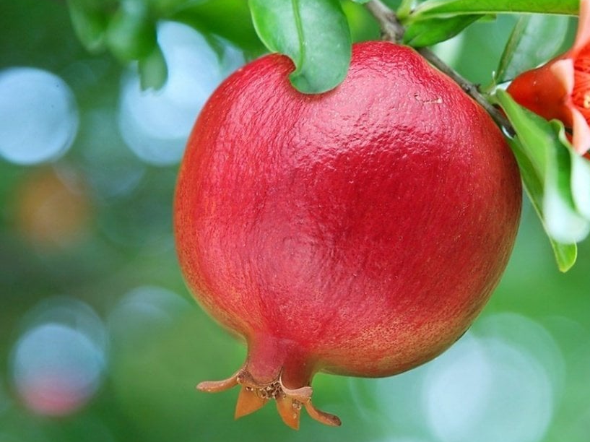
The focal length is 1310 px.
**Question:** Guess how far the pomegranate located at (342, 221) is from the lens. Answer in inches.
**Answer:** 11.6

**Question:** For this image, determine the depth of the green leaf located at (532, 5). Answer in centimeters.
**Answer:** 30.2

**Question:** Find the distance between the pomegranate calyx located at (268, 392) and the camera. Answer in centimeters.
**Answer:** 31.4

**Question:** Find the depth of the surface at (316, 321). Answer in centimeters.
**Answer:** 29.9

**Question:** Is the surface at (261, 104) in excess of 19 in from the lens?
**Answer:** No

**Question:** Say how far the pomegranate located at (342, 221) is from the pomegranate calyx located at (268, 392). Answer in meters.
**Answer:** 0.050

